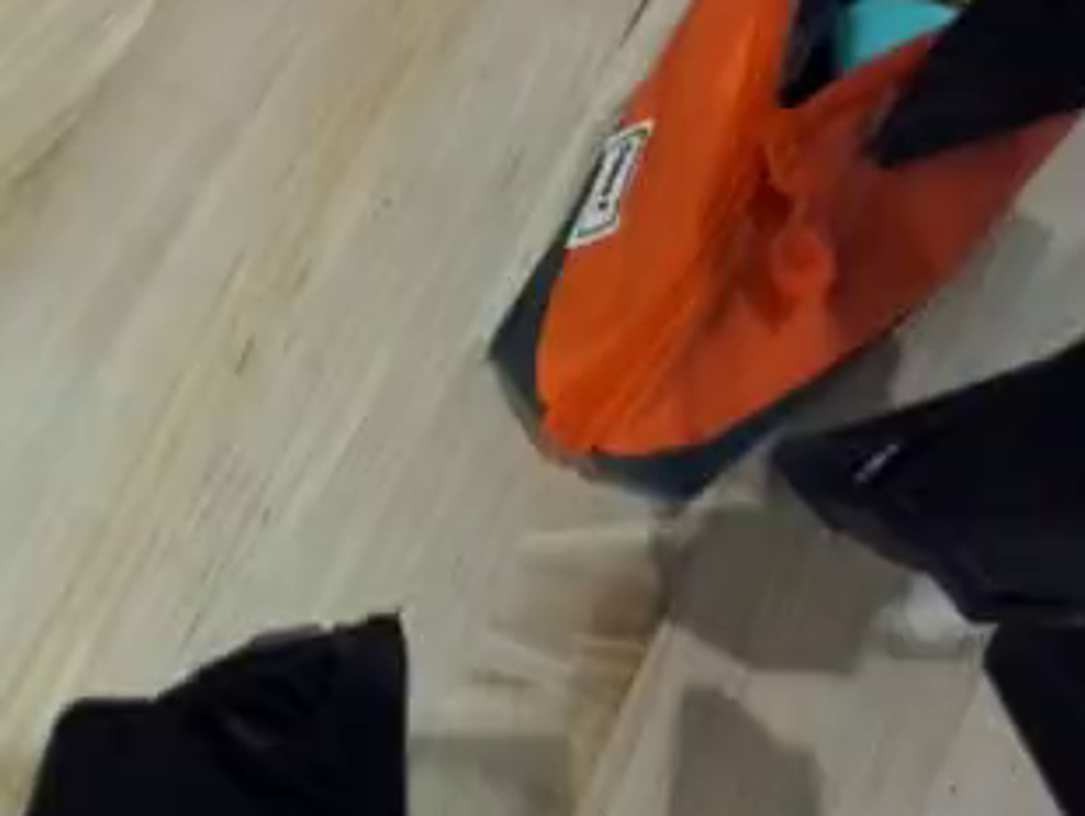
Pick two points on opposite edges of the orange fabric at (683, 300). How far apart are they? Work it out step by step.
Physical span ~ 12.1 cm
Edges: (567, 448), (870, 63)
Span in the image = sqrt((870 - 567)**2 + (448 - 63)**2) = 490 px
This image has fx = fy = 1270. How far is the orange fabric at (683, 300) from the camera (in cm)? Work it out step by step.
Distance = focal length * physical span / span in the image = 1270 * 12.1 / 490 = 31.4 cm
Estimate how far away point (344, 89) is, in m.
0.404
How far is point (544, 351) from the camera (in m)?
0.356
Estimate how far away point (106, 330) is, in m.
0.381
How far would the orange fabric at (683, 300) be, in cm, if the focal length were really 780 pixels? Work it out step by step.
Distance = focal length * physical span / span in the image = 780 * 12.1 / 490 = 19.3 cm
